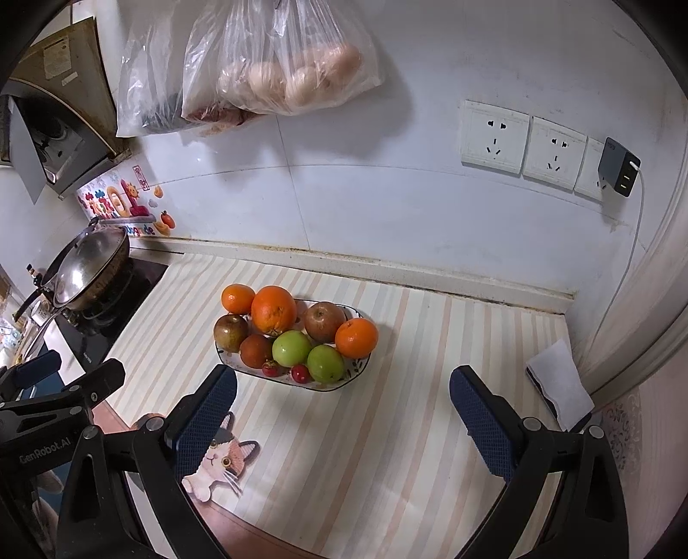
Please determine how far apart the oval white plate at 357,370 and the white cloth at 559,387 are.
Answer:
approx. 340 mm
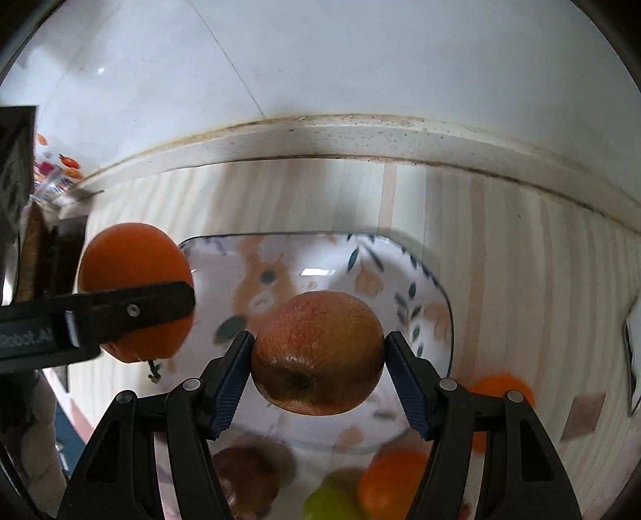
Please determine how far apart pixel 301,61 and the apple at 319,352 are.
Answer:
approx. 188 mm
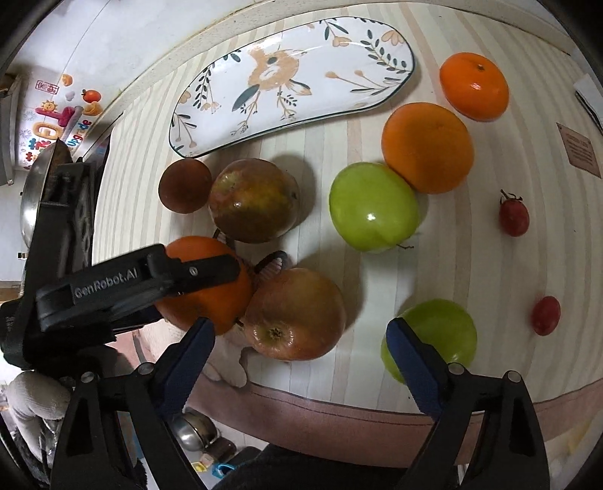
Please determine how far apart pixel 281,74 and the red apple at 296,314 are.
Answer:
approx. 237 mm
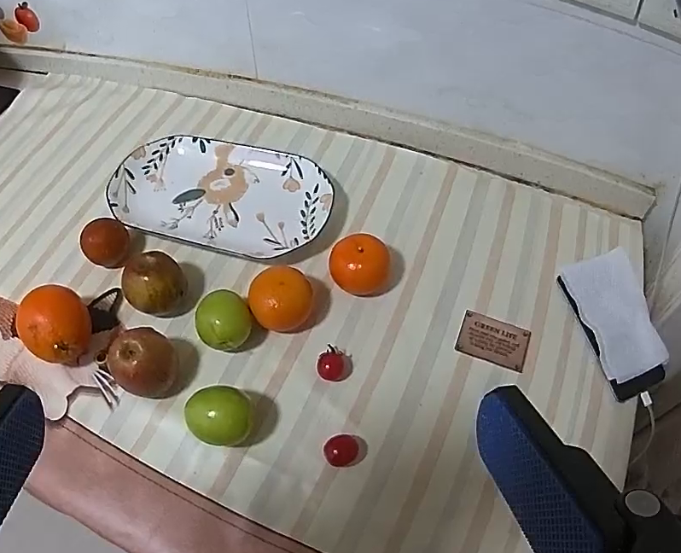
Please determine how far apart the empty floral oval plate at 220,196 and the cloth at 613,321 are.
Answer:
approx. 473 mm
